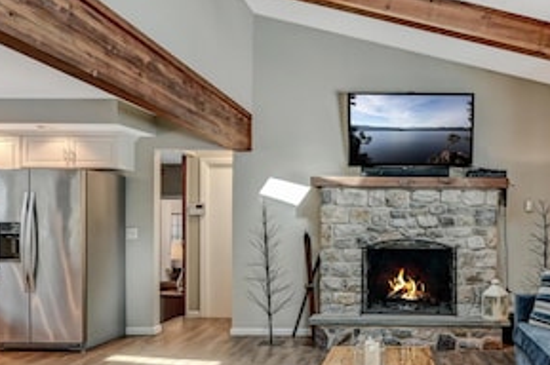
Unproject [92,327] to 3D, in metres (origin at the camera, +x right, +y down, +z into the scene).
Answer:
(-1.72, 1.46, 5.85)

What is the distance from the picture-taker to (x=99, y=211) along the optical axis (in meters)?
6.06

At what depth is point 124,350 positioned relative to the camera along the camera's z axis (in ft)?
18.5

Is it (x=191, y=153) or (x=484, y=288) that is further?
(x=191, y=153)

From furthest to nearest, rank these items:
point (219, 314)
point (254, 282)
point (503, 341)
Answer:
1. point (219, 314)
2. point (254, 282)
3. point (503, 341)

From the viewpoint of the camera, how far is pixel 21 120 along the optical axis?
6102 mm

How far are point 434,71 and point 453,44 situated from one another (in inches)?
19.3

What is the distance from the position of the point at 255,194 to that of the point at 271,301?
1177 mm

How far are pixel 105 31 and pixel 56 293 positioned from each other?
3.34 m

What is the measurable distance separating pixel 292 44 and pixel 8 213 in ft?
10.8

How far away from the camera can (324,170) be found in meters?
6.02

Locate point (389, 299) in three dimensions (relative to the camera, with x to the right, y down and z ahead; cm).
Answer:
(123, 126, 566)

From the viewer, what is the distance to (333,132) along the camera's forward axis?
601 cm

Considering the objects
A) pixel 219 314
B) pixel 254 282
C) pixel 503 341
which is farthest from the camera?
pixel 219 314

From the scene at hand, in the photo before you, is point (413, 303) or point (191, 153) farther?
point (191, 153)

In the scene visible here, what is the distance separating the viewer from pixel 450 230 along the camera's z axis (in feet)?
17.9

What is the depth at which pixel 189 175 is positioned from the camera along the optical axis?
763 cm

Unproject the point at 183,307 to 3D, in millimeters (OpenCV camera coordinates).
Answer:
(-1122, 1657, 7541)

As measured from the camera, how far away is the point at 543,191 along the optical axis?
5523 mm

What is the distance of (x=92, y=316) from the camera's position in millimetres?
5869

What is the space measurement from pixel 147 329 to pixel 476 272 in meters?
3.64

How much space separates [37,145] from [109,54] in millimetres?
3373
